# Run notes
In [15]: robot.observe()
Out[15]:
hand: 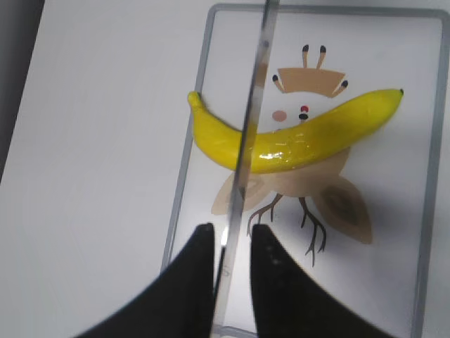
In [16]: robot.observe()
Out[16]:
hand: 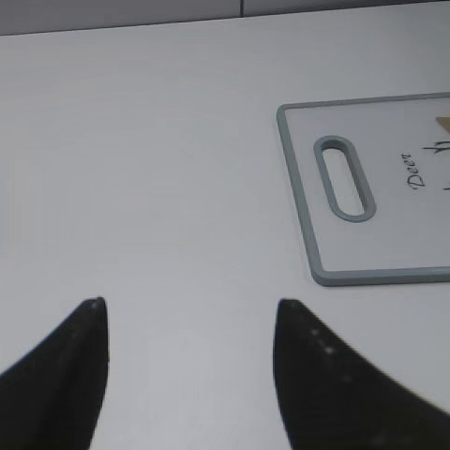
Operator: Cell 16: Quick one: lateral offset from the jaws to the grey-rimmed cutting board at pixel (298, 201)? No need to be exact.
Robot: 104 millimetres to the right
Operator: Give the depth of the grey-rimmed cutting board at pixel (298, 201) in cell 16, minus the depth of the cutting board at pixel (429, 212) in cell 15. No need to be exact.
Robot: 143 millimetres
